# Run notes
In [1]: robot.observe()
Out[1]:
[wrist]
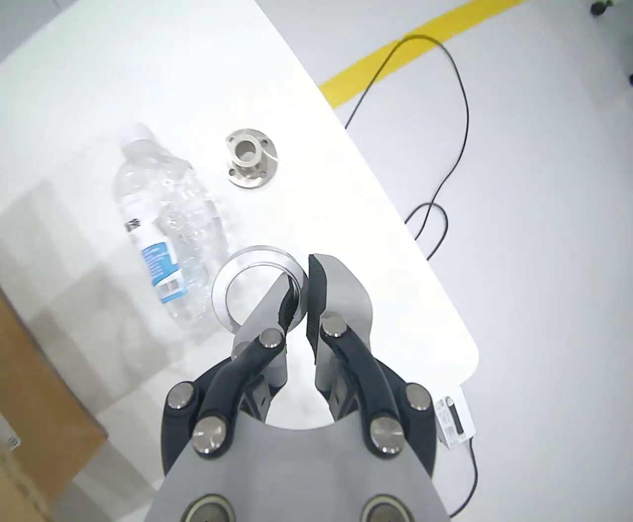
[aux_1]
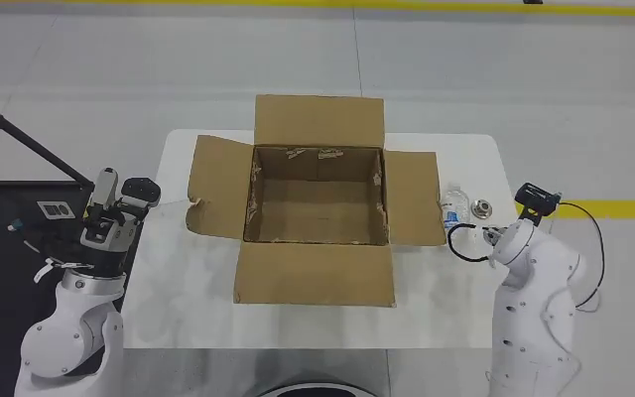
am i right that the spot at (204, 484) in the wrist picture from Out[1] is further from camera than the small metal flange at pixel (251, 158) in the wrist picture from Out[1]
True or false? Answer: False.
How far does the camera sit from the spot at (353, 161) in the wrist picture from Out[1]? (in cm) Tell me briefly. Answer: The camera is 25 centimetres from the spot at (353, 161) in the wrist picture from Out[1].
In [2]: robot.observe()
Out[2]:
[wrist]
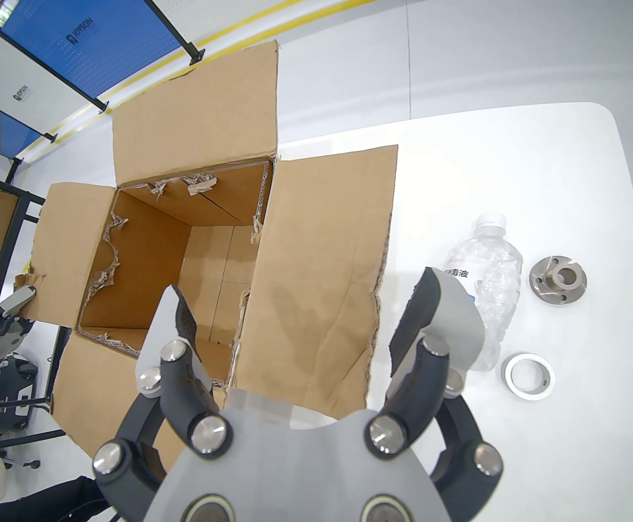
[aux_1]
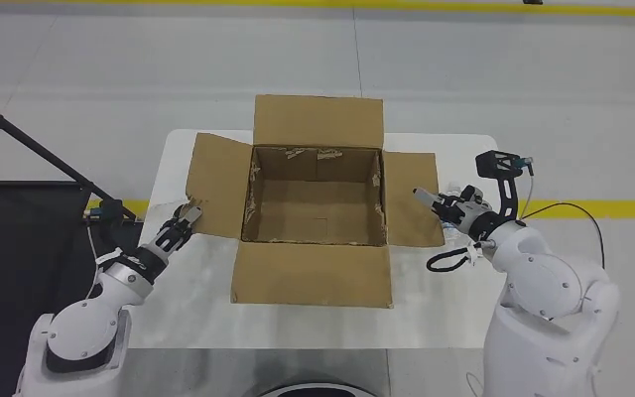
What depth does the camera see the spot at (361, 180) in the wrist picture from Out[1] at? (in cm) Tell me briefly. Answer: That's 25 centimetres.
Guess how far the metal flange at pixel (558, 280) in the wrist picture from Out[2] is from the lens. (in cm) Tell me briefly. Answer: Estimated at 25 centimetres.
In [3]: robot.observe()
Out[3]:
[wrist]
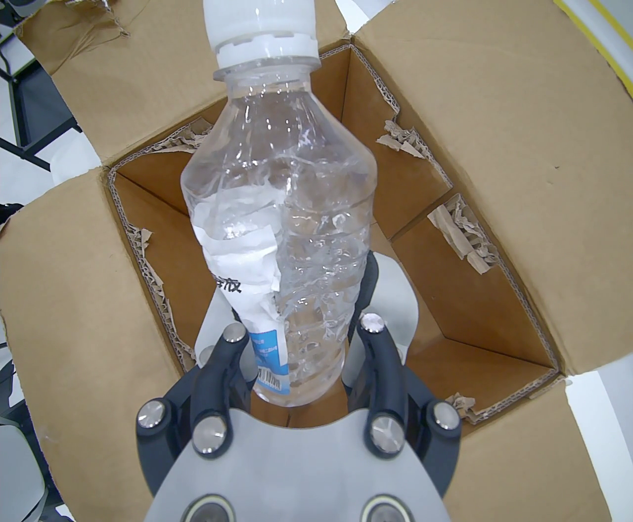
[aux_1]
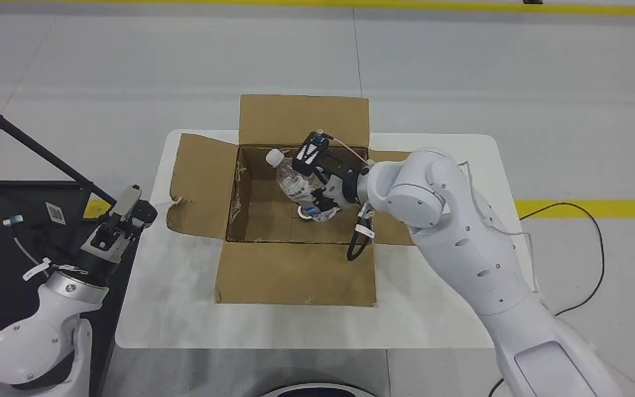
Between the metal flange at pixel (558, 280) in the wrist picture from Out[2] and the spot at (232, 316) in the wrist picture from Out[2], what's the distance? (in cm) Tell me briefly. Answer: Around 45 centimetres.
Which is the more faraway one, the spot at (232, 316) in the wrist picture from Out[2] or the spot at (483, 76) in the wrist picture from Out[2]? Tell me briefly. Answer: That would be the spot at (483, 76) in the wrist picture from Out[2].
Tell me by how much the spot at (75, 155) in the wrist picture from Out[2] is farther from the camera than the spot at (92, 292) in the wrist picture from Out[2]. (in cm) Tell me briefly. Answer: 201 centimetres more distance.
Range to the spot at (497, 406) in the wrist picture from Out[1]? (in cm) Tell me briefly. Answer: Maybe 91 centimetres.
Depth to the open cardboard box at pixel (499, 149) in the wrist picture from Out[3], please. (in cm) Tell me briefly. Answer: It's 16 centimetres away.
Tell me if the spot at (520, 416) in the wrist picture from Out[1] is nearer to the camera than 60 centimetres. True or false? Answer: False.
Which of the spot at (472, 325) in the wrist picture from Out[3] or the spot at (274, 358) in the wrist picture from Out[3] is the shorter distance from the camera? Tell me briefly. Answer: The nearer one is the spot at (274, 358) in the wrist picture from Out[3].
